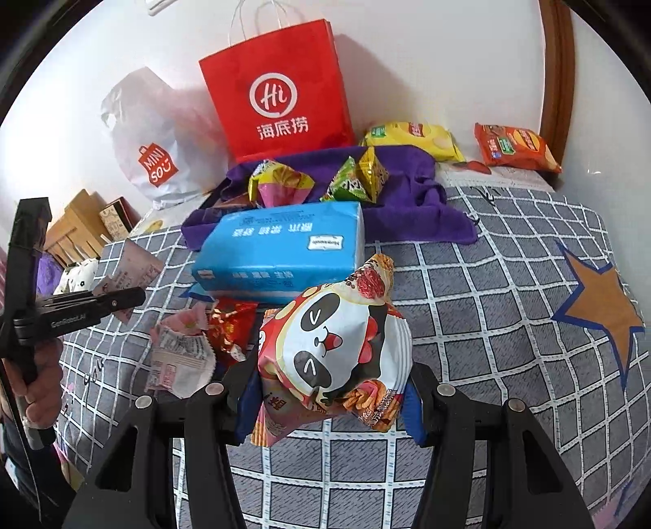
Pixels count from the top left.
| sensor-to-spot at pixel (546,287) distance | 18 cm |
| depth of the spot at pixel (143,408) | 6 cm |
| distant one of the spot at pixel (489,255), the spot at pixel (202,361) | the spot at pixel (489,255) |
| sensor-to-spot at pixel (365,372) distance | 9 cm |
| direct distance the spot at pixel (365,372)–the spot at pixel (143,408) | 8 cm |
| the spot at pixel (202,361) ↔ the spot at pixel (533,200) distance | 46 cm |
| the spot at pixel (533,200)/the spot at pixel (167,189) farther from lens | the spot at pixel (167,189) |
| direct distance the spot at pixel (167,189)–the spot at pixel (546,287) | 65 cm |
